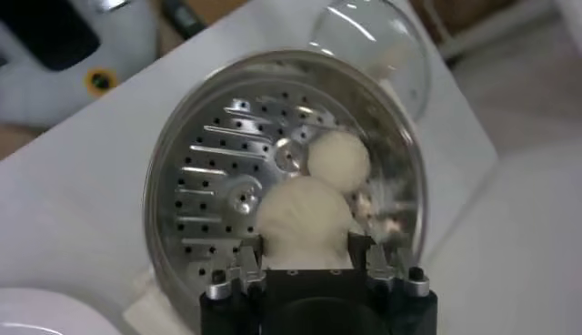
1. How far into the scene is the perforated tray @ <218, 196>, counting from the camera?
Maybe 0.323 m.
2. Could you estimate how far the spot at <494, 235> is from the camera?
About 0.583 m from the camera.
3. Can you estimate how far the spot at <192, 55> is from the perforated tray @ <218, 196>?
Somewhere around 0.270 m.
4. What's the straight distance from the spot at <224, 119> over to the spot at <440, 123>?
It comes to 0.525 m.
5. Camera-wise, the spot at <440, 123> or the spot at <375, 132>, which is closer?
The spot at <375, 132>, I think.
